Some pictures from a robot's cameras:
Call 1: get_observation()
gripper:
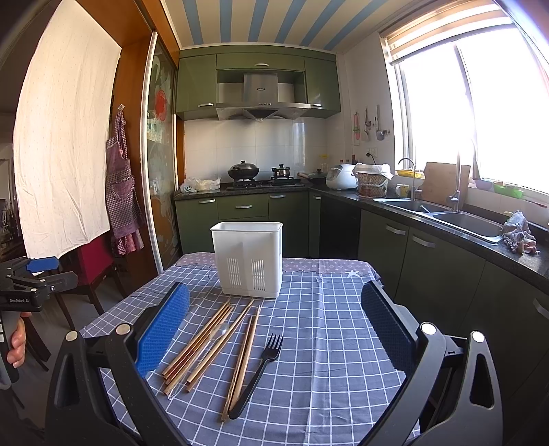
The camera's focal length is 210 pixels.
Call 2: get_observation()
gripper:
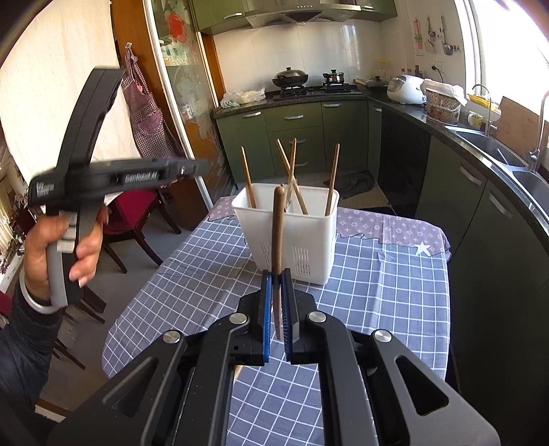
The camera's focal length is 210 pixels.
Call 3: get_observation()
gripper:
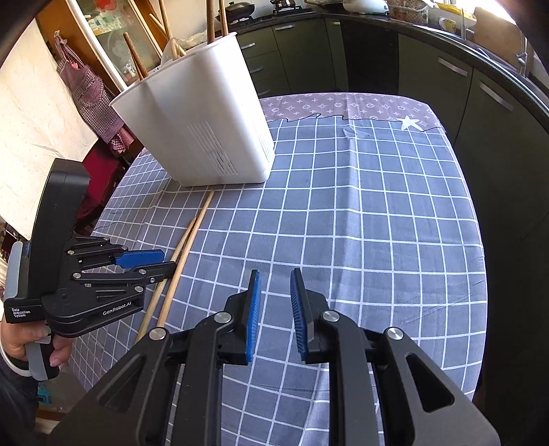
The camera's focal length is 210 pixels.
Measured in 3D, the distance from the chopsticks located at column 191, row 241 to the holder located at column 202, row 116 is 13.1 centimetres.
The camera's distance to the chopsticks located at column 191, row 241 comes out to 21.9 centimetres.
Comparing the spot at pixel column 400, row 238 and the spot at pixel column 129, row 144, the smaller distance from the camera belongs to the spot at pixel column 400, row 238.
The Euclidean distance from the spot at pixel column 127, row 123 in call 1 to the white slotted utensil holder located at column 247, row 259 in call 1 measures 139.8 centimetres.
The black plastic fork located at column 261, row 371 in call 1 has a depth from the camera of 25.5 centimetres.
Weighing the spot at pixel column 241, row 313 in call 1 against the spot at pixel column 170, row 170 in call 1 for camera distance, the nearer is the spot at pixel column 241, row 313 in call 1.
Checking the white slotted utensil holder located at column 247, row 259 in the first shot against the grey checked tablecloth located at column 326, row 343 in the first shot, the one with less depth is the grey checked tablecloth.
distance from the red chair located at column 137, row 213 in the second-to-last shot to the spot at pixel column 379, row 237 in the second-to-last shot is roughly 139.5 centimetres
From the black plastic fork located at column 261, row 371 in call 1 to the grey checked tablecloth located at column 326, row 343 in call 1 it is 11.9 centimetres.
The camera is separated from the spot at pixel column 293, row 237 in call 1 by 210.8 centimetres.
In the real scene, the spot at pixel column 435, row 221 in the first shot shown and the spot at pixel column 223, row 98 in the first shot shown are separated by 234.1 centimetres, point to point.
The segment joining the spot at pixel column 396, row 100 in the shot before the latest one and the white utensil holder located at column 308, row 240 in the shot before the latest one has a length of 140.3 centimetres.
